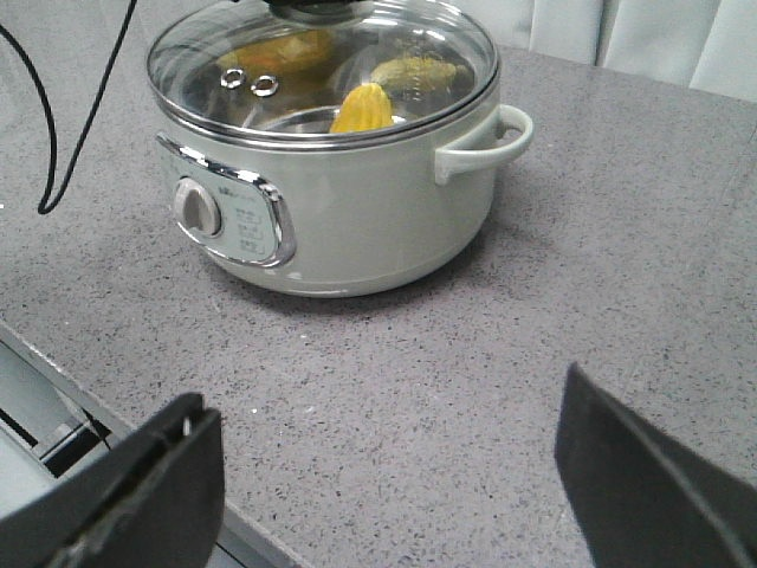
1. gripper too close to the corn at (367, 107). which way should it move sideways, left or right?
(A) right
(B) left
(A)
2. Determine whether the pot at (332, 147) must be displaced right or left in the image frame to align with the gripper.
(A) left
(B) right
(B)
